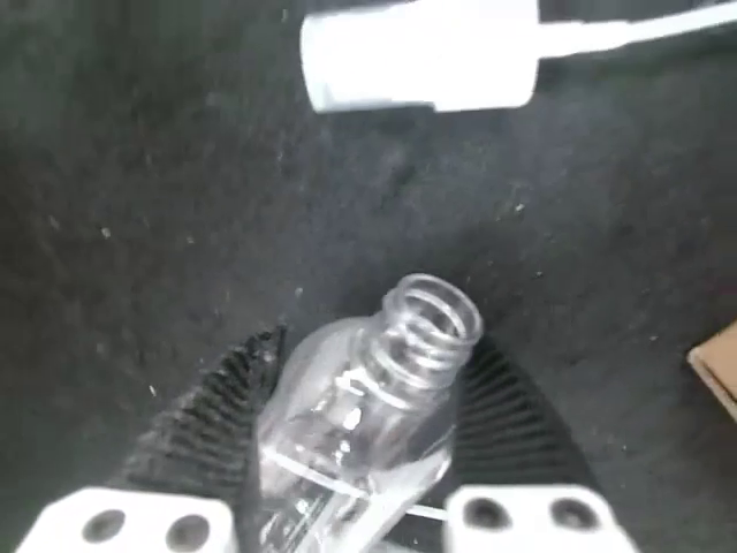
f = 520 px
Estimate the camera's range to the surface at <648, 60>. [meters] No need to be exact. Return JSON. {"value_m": 0.11}
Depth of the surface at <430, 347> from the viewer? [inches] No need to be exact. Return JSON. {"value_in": 4}
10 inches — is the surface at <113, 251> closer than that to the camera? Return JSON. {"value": true}
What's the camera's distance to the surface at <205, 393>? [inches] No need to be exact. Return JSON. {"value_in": 4}
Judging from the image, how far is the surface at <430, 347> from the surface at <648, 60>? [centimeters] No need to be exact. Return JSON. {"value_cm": 7}
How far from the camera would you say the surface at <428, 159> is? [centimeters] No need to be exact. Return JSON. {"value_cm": 12}
